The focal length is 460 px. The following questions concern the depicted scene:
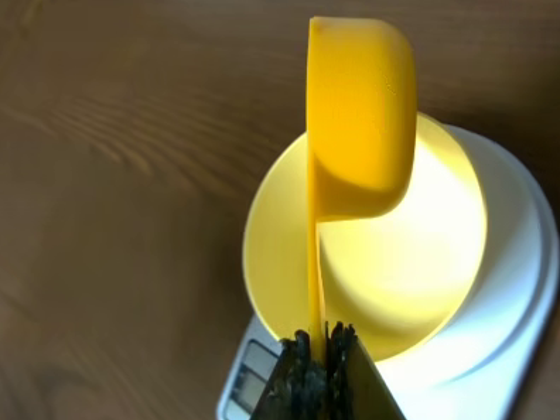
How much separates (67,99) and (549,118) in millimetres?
564

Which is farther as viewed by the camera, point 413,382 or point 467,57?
point 467,57

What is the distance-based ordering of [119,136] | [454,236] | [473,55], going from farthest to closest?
[119,136], [473,55], [454,236]

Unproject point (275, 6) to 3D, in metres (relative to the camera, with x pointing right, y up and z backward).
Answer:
(-0.004, 0.186, -0.421)

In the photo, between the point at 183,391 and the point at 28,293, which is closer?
the point at 183,391

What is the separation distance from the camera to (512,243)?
201 mm

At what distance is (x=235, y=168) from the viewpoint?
382 millimetres

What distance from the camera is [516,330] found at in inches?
7.74

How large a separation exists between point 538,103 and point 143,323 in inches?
13.02

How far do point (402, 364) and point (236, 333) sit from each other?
0.464 feet

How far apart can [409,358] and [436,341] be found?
0.053 ft

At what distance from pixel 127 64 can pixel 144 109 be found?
91 mm

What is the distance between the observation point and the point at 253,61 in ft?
1.354

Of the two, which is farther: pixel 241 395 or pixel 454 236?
pixel 241 395

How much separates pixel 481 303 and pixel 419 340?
0.045 metres

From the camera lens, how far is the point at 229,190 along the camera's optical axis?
377mm

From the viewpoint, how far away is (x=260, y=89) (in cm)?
39.4

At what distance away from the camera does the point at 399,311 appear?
215 millimetres

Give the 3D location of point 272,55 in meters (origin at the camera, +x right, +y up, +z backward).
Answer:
(-0.006, 0.134, -0.400)

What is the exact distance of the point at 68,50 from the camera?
2.151 feet

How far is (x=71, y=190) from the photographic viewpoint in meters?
0.524

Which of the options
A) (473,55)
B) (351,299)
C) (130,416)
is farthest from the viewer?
(130,416)

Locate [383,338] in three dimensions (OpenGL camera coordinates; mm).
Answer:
(47, -58, -205)
